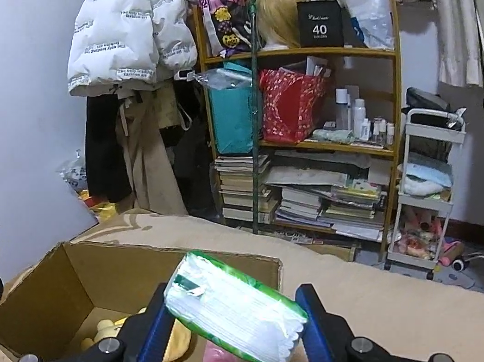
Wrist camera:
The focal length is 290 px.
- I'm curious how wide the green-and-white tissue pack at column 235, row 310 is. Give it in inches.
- Measured across, the green-and-white tissue pack at column 235, row 310 comes to 1.1 in.
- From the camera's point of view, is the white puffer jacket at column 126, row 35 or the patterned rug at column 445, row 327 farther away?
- Between the patterned rug at column 445, row 327 and the white puffer jacket at column 126, row 35, the one lying at greater depth is the white puffer jacket.
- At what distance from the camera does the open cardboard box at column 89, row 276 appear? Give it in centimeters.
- Relative to the camera, the open cardboard box at column 89, row 276 sits at a depth of 30.0 cm.
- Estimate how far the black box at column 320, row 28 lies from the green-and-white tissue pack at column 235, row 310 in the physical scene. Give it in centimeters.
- The black box at column 320, row 28 lies at a distance from the green-and-white tissue pack at column 235, row 310 of about 93.3 cm.
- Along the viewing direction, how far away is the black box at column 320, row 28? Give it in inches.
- The depth of the black box at column 320, row 28 is 28.8 in.
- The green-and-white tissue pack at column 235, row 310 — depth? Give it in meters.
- The green-and-white tissue pack at column 235, row 310 has a depth from the camera of 0.096 m.
